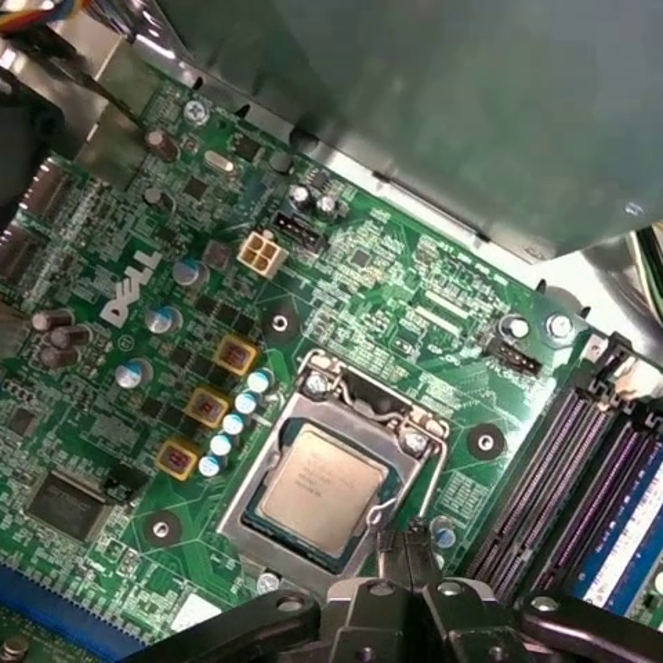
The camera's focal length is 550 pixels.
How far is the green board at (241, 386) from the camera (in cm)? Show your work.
Actual size ≈ 15.8 cm
Edge pixels: (107, 619), (356, 188)
Apparent size = √((356 − 107)² + (619 − 188)²) = 498 px
Distance from the camera = focal length × actual size ÷ apparent size = 550 × 15.8 ÷ 498 = 17.4 cm
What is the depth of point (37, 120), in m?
0.11
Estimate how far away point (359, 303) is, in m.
0.17
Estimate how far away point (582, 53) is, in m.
0.07
